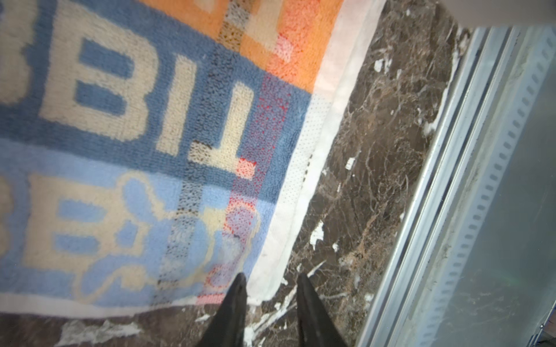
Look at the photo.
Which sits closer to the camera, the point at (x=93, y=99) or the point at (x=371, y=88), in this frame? The point at (x=93, y=99).
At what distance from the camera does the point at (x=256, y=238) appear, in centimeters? 12.2 centimeters.
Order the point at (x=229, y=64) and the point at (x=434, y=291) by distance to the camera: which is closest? The point at (x=229, y=64).
